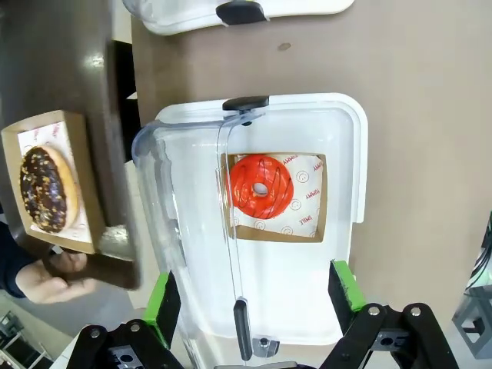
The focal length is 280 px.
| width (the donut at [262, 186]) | 0.085 m |
